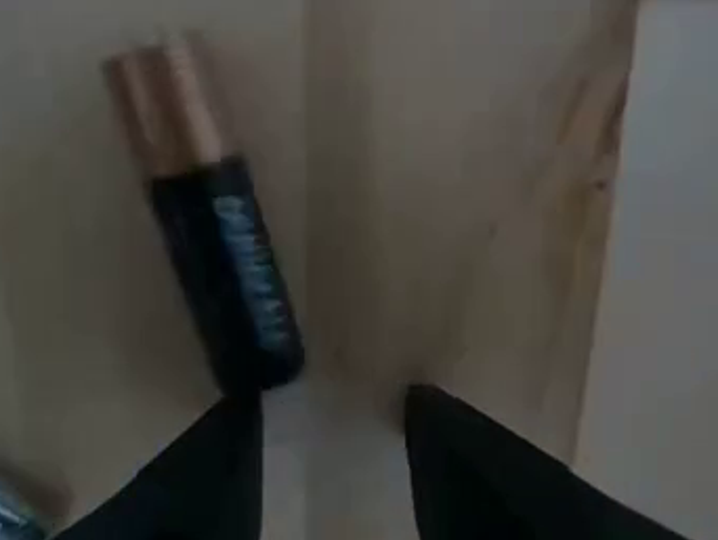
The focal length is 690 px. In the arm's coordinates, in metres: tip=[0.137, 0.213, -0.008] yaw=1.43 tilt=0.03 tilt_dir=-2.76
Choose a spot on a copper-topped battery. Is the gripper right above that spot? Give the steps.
Copper-topped battery: at (219, 242)
Spot straight below the gripper: (326, 405)
Offset right in the picture ≈ -0.015 m
Offset up in the picture ≈ 0.029 m
Picture right, in the arm's axes = (cos(yaw), sin(yaw)) = (cos(1.43), sin(1.43)) = (0.140, 0.990)
Picture up, in the arm's axes = (-sin(yaw), cos(yaw)) = (-0.990, 0.140)
Move = offset right · picture right + offset up · picture up = -0.015 · (0.140, 0.990) + 0.029 · (-0.990, 0.140) = (-0.031, -0.011) m
New position = tip + move = (0.137, 0.213) + (-0.031, -0.011) = (0.106, 0.202) m
Distance to move = √((-0.031)² + (-0.011)²) = 0.033 m
Lined up (within 0.02 m)? 0.033 ≥ 0.02, so no
